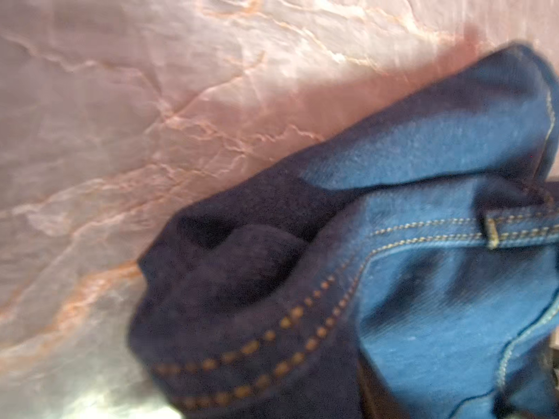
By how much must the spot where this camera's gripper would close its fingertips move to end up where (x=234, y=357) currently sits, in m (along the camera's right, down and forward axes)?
(-0.018, -0.013, -0.030)

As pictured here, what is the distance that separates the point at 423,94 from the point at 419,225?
0.219 feet

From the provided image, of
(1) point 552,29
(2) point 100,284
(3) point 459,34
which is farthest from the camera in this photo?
(1) point 552,29

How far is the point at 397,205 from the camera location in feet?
0.324

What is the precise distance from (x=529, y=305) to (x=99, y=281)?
179 millimetres

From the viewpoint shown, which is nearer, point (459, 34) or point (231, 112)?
point (231, 112)

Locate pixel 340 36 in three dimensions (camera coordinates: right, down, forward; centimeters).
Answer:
(2.9, -7.6, 10.8)

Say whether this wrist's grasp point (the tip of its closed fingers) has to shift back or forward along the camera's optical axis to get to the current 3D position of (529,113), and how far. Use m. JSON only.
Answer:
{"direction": "forward", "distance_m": 0.025}

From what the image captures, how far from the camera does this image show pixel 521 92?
0.396 feet

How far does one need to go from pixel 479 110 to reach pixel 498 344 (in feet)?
0.361

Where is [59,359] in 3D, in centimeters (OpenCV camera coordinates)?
(-7.1, 4.5, 8.2)

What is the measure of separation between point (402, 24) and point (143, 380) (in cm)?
19.2

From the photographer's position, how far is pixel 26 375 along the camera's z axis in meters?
0.079

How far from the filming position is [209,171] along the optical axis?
0.093 metres

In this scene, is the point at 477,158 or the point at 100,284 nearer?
the point at 100,284

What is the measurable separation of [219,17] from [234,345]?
10.6 centimetres

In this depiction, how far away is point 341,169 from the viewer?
0.098m

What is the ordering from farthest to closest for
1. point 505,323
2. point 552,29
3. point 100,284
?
point 552,29, point 505,323, point 100,284

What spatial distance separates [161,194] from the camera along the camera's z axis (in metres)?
0.088

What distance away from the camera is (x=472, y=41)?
0.458 feet

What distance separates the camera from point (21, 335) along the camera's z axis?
78 mm

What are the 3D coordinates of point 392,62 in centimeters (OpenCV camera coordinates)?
(5.9, -7.2, 11.9)

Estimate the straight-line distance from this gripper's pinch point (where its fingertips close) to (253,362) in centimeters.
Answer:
3.6

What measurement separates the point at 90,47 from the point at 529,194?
0.604ft

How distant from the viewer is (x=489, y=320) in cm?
10.2

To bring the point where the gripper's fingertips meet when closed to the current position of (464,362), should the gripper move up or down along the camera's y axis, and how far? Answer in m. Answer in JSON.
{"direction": "down", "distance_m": 0.021}

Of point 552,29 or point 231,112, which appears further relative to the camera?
point 552,29
